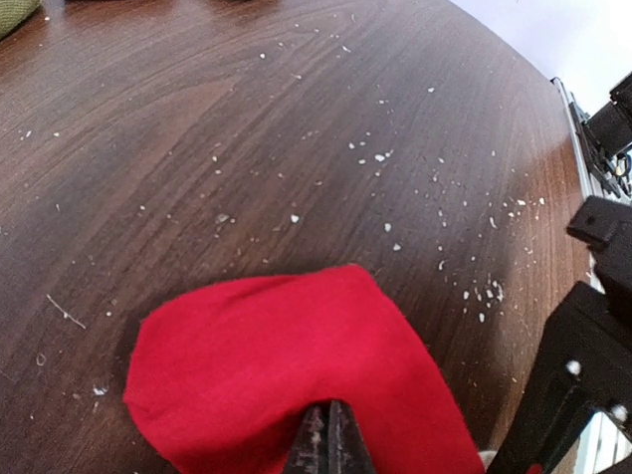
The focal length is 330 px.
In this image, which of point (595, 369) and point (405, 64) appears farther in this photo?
point (405, 64)

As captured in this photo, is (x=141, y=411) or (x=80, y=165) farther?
(x=80, y=165)

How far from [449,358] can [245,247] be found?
0.299 ft

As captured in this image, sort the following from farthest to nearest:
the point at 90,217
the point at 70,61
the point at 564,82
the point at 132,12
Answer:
the point at 564,82, the point at 132,12, the point at 70,61, the point at 90,217

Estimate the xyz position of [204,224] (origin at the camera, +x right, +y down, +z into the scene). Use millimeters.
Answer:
(-40, -5, 114)

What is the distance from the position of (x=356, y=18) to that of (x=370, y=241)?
216mm

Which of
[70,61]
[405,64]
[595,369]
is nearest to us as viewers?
[595,369]

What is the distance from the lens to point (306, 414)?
0.085 m

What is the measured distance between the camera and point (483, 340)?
13.2 cm

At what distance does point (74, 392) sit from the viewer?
0.074 m

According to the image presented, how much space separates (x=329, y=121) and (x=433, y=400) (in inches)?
5.23

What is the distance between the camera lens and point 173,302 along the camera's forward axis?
0.094 m

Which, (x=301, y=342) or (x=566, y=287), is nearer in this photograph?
(x=301, y=342)

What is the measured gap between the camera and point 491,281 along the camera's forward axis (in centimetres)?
14.9

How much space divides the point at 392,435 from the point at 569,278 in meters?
0.177

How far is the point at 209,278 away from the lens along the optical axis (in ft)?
0.348

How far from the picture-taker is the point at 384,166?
0.523ft

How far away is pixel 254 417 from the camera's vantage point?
0.257ft

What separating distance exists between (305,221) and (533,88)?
0.410 meters

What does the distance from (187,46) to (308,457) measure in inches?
7.65

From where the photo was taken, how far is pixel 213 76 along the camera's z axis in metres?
0.151

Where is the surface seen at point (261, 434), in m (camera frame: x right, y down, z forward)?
(-0.015, 0.053, 0.078)

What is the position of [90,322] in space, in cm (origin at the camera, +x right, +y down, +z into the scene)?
(-7.0, 2.6, 8.6)
